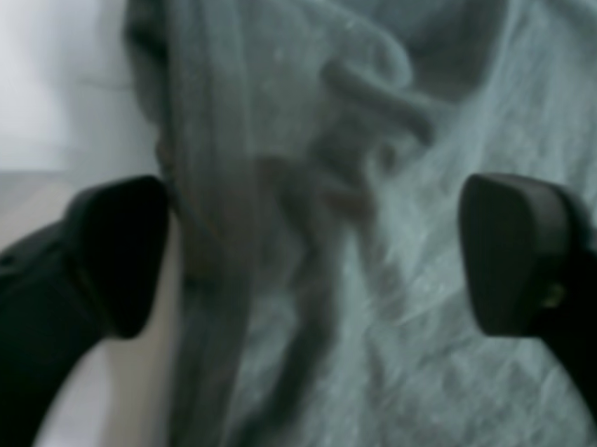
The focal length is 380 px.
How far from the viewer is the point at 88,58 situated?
115 millimetres

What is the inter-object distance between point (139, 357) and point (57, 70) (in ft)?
0.291

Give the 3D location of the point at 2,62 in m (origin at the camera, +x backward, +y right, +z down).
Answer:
(-0.108, -0.080, -0.044)

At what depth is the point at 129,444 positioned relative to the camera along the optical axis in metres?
0.126

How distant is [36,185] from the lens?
0.374ft

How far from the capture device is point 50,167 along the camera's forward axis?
0.114 metres

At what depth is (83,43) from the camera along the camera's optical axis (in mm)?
115

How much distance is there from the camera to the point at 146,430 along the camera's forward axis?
127 mm

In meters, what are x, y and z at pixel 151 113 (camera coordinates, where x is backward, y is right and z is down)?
(-0.102, -0.038, -0.029)

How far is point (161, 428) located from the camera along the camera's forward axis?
0.405 feet

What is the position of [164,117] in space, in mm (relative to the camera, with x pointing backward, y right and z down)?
(-102, -35, -28)

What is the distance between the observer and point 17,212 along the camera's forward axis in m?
0.113

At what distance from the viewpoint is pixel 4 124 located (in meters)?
0.110
